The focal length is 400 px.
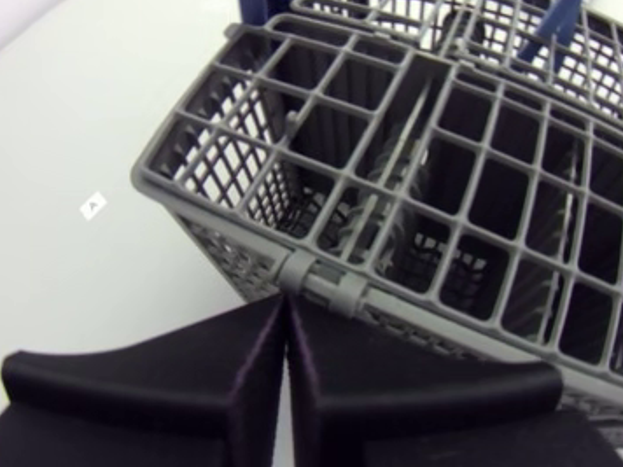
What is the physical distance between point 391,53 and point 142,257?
17.6 centimetres

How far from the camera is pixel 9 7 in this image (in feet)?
1.152

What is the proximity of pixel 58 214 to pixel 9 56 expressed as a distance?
1.010ft

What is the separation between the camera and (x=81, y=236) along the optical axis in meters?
0.229

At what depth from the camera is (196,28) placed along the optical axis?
1.037 ft

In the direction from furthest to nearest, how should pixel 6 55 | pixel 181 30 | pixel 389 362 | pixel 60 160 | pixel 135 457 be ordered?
pixel 6 55 → pixel 181 30 → pixel 60 160 → pixel 389 362 → pixel 135 457

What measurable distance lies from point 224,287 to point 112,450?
17.6cm

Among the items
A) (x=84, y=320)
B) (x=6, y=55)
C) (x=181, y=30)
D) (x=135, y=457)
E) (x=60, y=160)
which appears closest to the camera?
(x=135, y=457)

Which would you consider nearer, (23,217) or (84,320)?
(84,320)

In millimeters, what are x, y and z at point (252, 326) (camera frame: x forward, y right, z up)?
(80, -12, -19)

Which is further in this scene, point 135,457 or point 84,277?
point 84,277

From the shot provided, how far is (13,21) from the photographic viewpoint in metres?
0.369

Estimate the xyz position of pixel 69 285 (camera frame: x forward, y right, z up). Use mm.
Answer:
(214, -151, -36)

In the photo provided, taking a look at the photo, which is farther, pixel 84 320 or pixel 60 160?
pixel 60 160

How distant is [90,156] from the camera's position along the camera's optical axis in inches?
10.21

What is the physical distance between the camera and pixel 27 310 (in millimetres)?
208

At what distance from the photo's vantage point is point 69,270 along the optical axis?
219 millimetres

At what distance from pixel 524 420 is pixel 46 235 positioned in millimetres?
286

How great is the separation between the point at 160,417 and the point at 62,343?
0.214 meters

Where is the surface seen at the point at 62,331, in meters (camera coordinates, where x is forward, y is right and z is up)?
(0.201, -0.149, -0.063)

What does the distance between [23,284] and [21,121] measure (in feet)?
0.581

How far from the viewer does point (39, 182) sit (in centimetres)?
25.4

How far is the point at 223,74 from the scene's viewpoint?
130 millimetres
